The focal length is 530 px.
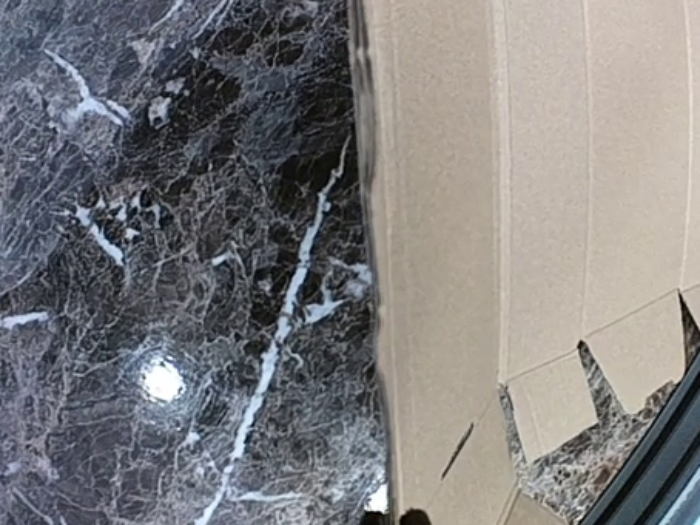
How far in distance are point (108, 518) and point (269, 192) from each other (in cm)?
20.6

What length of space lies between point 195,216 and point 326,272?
0.07 m

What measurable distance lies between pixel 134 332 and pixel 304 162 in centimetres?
12.2

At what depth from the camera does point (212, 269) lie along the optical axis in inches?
10.10

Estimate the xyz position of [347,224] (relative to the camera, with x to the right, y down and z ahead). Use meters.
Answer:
(-0.001, -0.018, 0.259)

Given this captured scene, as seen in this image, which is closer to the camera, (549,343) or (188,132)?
(549,343)

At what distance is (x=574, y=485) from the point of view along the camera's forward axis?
272 mm

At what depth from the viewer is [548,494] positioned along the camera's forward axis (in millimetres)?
272

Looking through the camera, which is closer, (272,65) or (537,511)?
(537,511)

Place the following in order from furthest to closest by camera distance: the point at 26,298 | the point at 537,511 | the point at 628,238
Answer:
the point at 26,298 → the point at 628,238 → the point at 537,511

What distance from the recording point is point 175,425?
25.9cm

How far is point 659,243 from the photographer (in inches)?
9.58

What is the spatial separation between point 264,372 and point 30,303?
135 millimetres

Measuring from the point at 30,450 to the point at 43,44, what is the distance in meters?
0.23

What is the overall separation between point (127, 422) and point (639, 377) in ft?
0.91

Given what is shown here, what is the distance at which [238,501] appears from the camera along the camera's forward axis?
10.34 inches

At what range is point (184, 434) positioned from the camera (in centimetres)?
26.0

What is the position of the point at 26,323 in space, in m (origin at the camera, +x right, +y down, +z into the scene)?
(-0.177, 0.034, 0.252)

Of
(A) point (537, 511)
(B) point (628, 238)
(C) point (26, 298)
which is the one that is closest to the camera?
(A) point (537, 511)

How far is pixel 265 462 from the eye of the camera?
0.26m

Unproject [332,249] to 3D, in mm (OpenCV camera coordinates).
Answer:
(-9, -6, 259)

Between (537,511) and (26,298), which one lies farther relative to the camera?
(26,298)

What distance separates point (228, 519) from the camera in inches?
10.35
